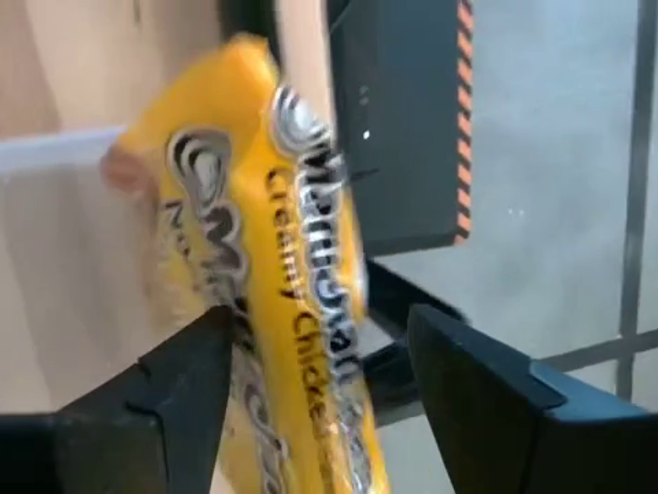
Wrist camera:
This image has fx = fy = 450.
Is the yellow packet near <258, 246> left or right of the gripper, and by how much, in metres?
Left by 0.016 metres.
